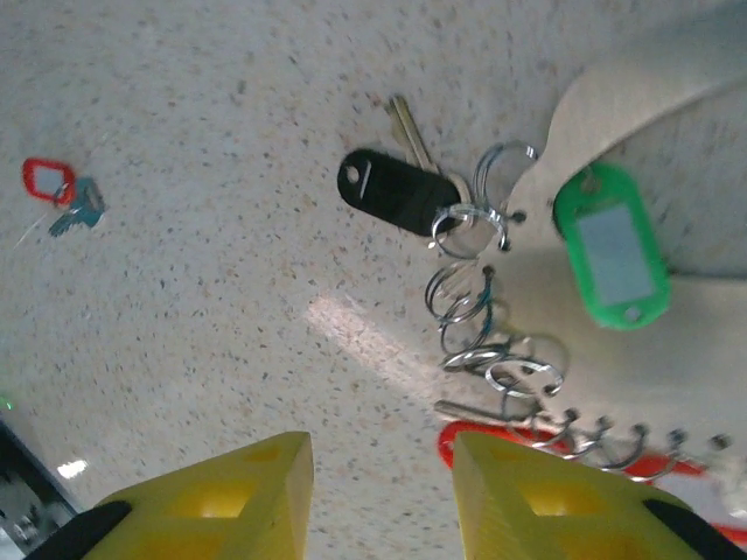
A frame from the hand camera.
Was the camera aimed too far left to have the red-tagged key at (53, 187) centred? no
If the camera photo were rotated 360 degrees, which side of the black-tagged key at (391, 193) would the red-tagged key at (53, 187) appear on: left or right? left
